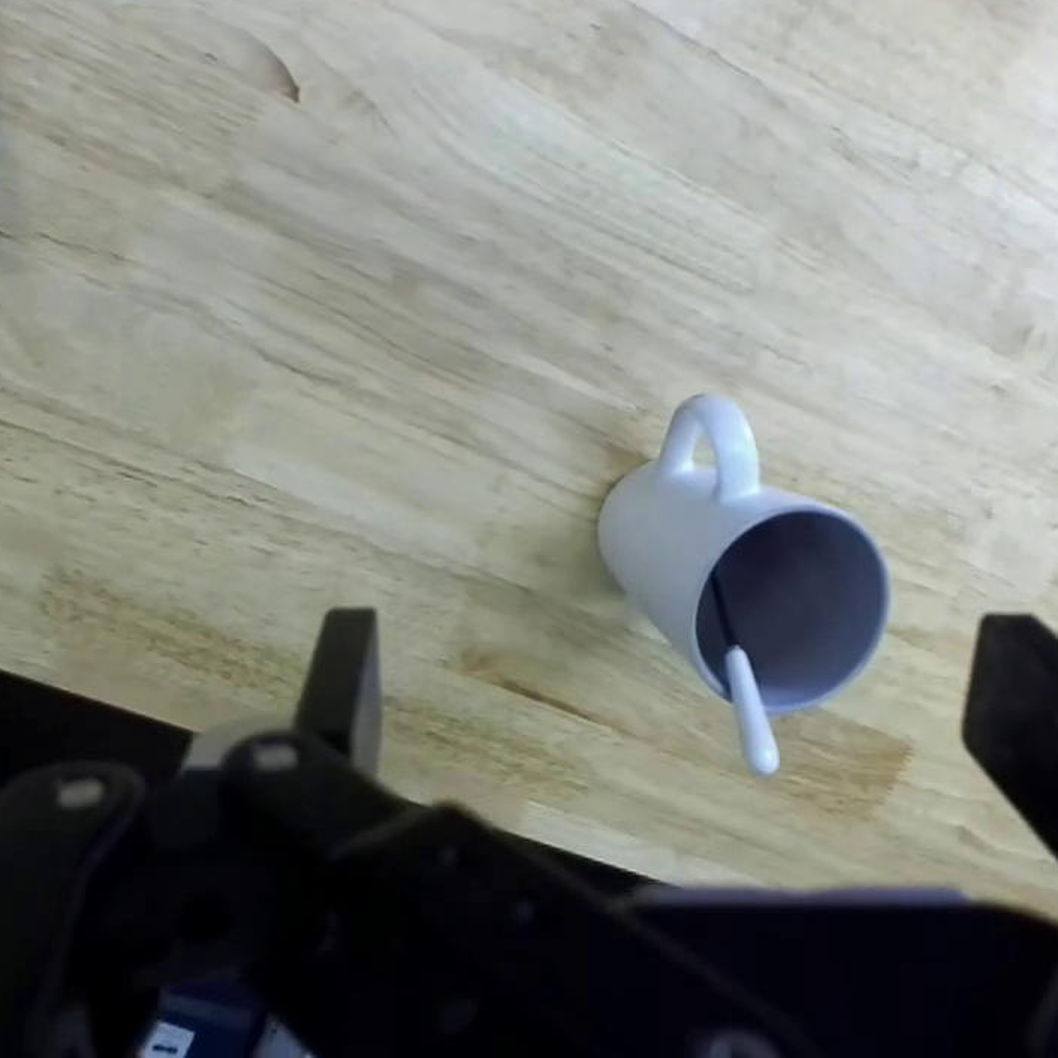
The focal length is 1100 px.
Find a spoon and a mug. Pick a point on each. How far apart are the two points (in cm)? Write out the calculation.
Spoon: at (751, 716), depth ≈ 40.0 cm
Mug: at (666, 540), depth ≈ 44.5 cm
Difference in the image plane ≈ 6.7 cm
Depth difference = 44.5 - 40.0 = 4.5 cm
Straight-line distance = √(difference in the image plane² + depth difference²) = √(6.7² + 4.5²) = 8.1 cm
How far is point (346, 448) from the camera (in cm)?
49.2
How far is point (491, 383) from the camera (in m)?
0.50
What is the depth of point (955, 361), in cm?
55.1
